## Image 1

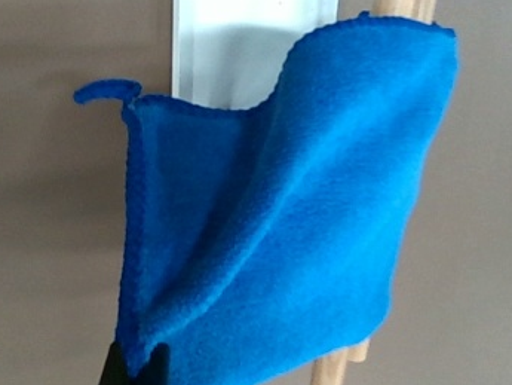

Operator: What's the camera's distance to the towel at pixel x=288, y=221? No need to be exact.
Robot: About 17 cm.
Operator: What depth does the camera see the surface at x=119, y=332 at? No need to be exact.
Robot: I'd estimate 14 cm.
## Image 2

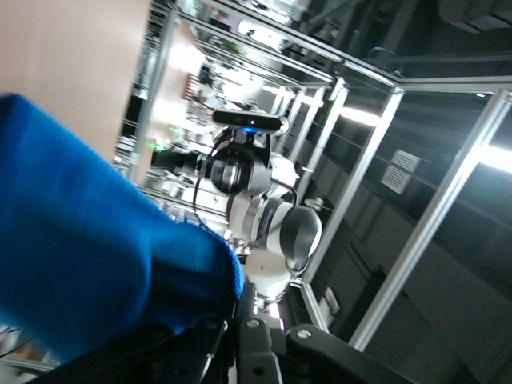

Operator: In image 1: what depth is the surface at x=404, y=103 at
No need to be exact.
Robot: It's roughly 20 cm from the lens.
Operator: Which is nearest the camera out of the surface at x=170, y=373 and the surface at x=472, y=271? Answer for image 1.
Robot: The surface at x=170, y=373 sits closer.
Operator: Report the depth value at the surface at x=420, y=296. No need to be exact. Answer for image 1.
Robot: Looks like 51 cm.
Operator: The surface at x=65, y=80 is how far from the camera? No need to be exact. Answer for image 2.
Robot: It's 79 cm away.
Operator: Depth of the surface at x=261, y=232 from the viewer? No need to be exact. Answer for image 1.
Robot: Depth: 16 cm.
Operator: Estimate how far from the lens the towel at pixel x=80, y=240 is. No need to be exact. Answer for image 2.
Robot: I'd estimate 13 cm.
